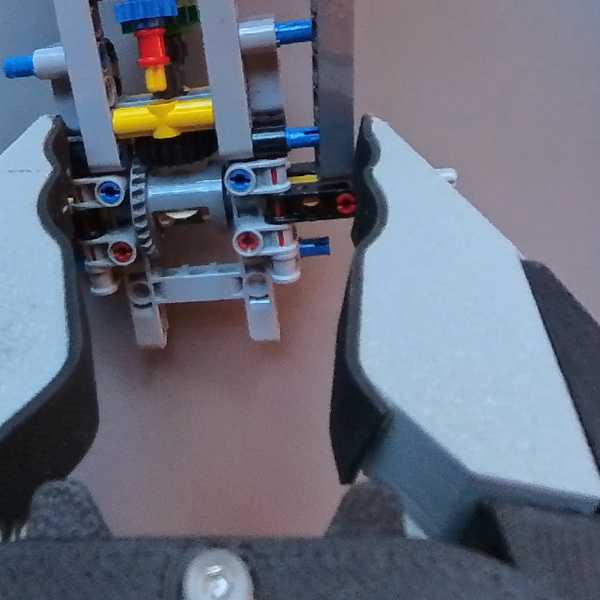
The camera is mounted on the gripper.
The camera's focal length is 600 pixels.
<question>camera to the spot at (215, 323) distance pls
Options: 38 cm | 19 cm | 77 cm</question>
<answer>19 cm</answer>
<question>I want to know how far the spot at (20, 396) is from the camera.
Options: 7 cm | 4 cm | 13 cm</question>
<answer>7 cm</answer>
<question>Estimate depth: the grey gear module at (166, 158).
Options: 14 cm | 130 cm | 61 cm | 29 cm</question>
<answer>14 cm</answer>
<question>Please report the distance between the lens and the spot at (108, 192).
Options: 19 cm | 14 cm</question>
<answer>14 cm</answer>
